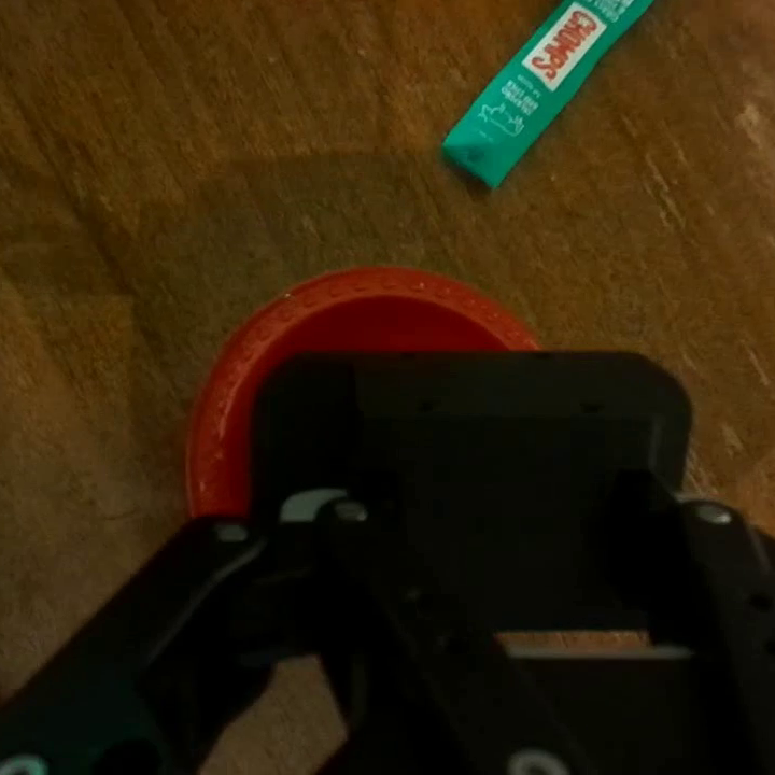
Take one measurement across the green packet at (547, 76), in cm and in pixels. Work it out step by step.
True size ≈ 3.2 cm
Edges: (519, 52), (571, 97)
Size in the image = √((571 − 519)² + (97 − 52)²) = 69 px
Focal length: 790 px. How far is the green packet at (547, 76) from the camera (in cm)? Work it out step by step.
Depth = focal length × true size / size in the image = 790 × 3.2 / 69 = 36.6 cm
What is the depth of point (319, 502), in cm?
14.3
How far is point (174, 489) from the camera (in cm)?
32.3
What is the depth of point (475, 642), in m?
0.088
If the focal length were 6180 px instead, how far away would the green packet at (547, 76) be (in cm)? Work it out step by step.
Depth = focal length × true size / size in the image = 6180 × 3.2 / 69 = 286.6 cm
